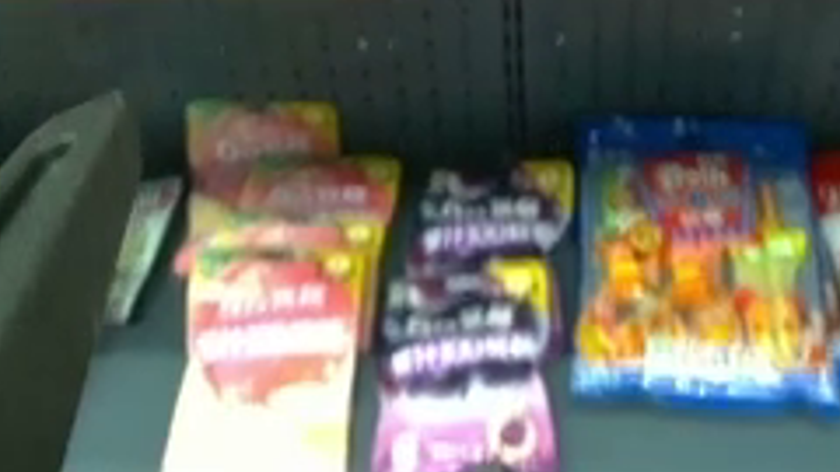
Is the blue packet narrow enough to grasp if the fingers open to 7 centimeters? No.
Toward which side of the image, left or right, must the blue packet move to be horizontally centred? Left.
